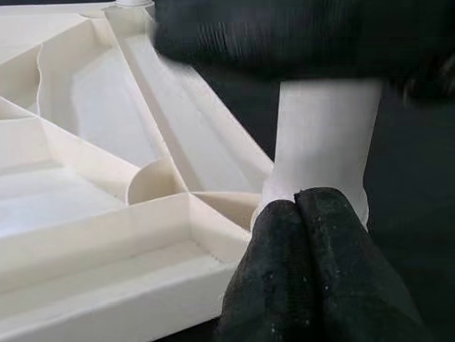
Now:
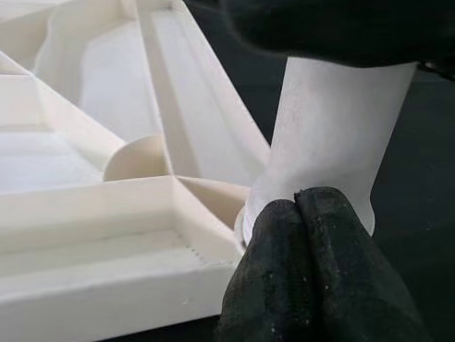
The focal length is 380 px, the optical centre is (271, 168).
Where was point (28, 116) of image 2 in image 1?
[37, 155]
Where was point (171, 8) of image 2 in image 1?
[144, 32]
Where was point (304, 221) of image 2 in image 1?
on the gripper
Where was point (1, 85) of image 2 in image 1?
[9, 130]
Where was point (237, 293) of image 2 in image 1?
on the gripper
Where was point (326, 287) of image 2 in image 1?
on the gripper
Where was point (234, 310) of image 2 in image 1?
on the gripper
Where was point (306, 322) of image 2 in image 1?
on the gripper
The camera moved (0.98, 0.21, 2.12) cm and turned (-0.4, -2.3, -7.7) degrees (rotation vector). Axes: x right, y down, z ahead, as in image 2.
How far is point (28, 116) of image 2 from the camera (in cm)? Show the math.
Same point in image 1: (37, 155)
Lens distortion: small
Corrected for the turn = (37, 155) rotated by (0.4, 2.3, 7.7) degrees = (61, 123)
Parallax in x = 61 - 28 = 33 px
Pixels from centre = 61 - 271 = -210 px
Depth = (focal length × move right - pixels from centre × move ahead) / parallax = (380 × 0.98 - (-210) × 2.12) / 33 = (372.4 - (-445.2)) / 33 = 817.6 / 33 = 24.8 cm
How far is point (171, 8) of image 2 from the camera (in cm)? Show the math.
Same point in image 1: (144, 32)
Lens distortion: small
Corrected for the turn = (144, 32) rotated by (0.4, 2.3, 7.7) degrees = (180, 16)
Parallax in x = 180 - 171 = 9 px, too small to triangulate
Estimated depth ≈ 46.0 cm
